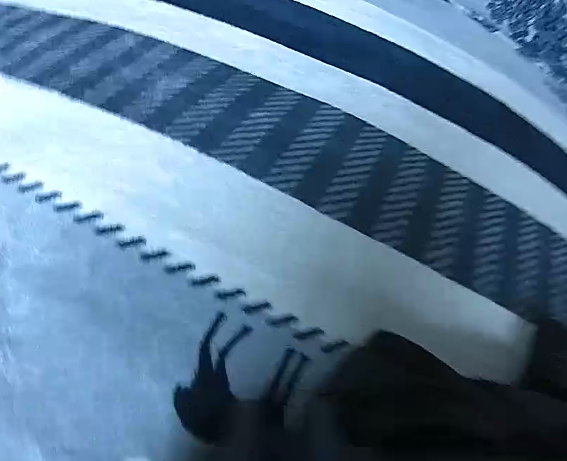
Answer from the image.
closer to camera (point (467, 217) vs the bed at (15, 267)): bed at (15, 267)
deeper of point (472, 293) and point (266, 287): point (472, 293)
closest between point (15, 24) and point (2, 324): point (2, 324)
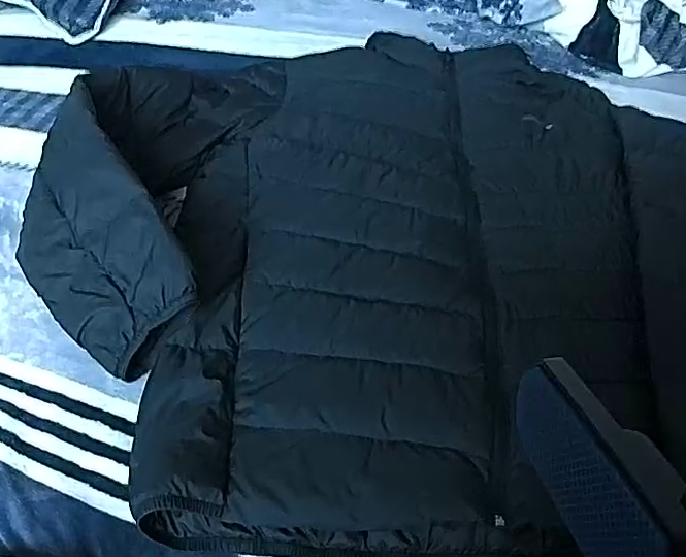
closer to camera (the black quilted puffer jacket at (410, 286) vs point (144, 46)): black quilted puffer jacket at (410, 286)
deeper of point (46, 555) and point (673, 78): point (673, 78)
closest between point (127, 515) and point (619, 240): point (127, 515)
